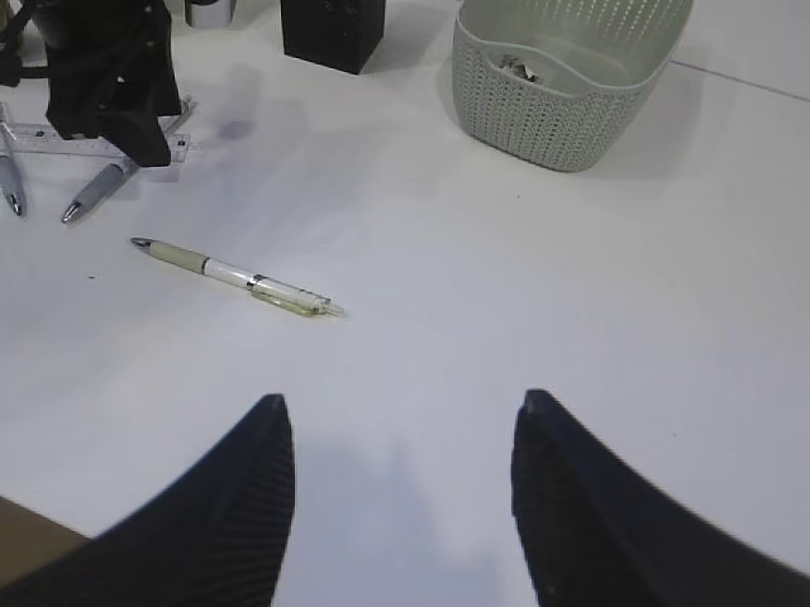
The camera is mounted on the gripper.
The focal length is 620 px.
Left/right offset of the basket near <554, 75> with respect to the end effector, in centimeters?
11.5 cm right
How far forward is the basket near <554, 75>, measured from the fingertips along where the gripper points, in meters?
around 0.356 m
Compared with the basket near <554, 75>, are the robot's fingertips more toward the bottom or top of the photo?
bottom
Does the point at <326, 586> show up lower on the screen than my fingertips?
yes
